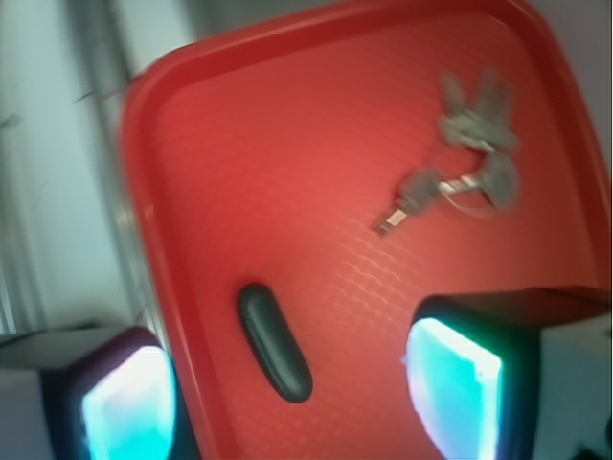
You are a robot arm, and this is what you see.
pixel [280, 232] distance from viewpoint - 0.188 m
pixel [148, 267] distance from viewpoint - 0.186 m
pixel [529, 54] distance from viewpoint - 0.188 m
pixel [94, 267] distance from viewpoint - 0.192 m
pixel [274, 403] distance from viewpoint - 0.185 m
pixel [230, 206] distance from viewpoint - 0.189 m
